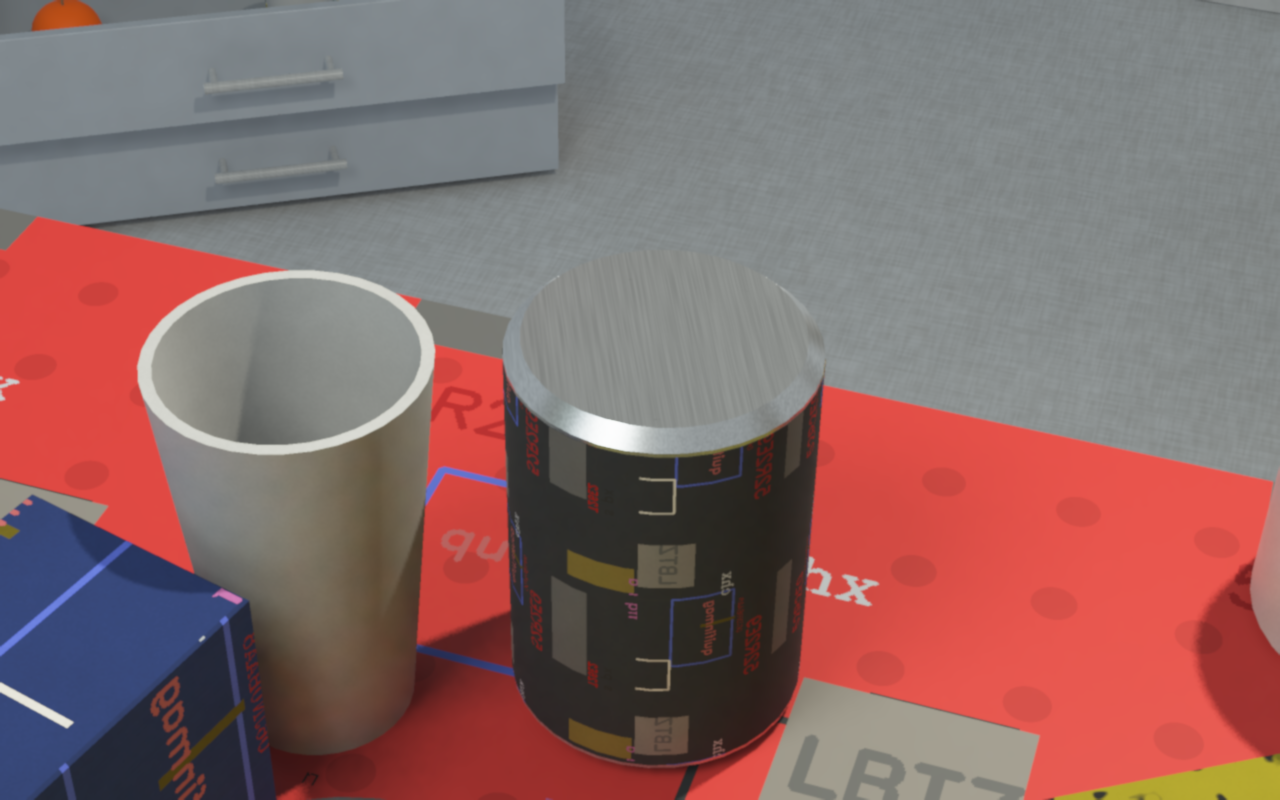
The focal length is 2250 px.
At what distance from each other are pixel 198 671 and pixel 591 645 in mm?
95

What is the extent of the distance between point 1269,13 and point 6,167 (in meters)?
1.457

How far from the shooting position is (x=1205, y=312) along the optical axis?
2211mm

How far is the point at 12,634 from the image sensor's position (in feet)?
1.589

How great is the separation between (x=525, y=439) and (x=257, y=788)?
0.106 m

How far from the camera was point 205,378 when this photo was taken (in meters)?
0.534

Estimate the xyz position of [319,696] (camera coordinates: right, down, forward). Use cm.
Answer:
(-7.7, 7.2, 54.3)

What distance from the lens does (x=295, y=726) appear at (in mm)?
552

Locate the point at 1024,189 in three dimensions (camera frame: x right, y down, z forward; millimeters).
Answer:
(405, -222, 2372)

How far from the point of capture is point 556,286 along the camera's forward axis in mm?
527

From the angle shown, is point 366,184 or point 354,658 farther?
point 366,184

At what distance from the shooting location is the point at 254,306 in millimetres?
534

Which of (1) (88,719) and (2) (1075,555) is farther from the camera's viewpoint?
(2) (1075,555)

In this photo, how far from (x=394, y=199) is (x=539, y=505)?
73.12 inches

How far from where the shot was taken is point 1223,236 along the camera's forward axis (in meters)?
2.311

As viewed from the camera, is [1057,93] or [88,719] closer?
[88,719]

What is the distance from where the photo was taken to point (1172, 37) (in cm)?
261.8
